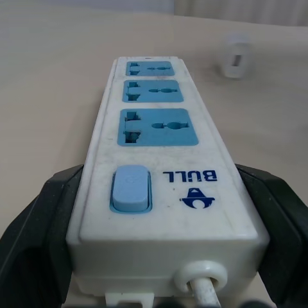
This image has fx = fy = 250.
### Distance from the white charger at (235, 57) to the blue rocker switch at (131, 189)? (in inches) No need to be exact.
9

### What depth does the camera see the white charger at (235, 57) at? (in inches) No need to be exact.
10

